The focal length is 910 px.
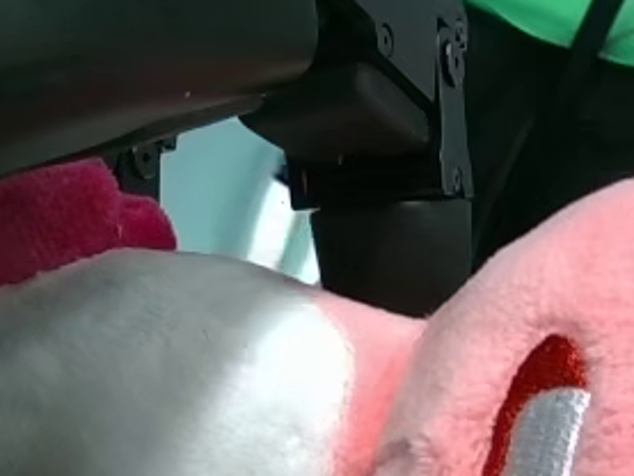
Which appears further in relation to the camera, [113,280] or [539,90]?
[539,90]

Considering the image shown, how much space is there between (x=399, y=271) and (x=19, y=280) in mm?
57

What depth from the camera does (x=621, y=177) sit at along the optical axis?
0.749 meters

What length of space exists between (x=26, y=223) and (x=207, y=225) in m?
0.219

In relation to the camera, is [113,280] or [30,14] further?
[113,280]

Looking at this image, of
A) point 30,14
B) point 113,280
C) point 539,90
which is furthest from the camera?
point 539,90

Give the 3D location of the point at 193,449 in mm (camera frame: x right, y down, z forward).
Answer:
(-13, 22, 92)

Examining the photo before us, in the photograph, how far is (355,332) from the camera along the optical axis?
0.100 metres

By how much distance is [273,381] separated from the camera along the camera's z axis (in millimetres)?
95

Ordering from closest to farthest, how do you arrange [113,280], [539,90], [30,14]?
1. [30,14]
2. [113,280]
3. [539,90]

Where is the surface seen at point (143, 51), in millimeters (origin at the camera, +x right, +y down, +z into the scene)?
(-14, -15, 74)

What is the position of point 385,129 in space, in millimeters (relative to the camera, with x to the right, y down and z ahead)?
(10, -15, 131)

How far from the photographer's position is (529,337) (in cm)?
8.6

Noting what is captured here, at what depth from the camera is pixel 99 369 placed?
0.100 meters

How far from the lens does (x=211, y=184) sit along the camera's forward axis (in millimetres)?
328

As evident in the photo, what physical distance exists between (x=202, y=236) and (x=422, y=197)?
20.6 cm

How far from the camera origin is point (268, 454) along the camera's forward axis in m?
0.090

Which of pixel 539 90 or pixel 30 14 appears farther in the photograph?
pixel 539 90

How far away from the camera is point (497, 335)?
8.9cm

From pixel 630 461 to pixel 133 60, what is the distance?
0.052 m

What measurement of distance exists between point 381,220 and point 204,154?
18.7 cm

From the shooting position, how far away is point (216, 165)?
325mm
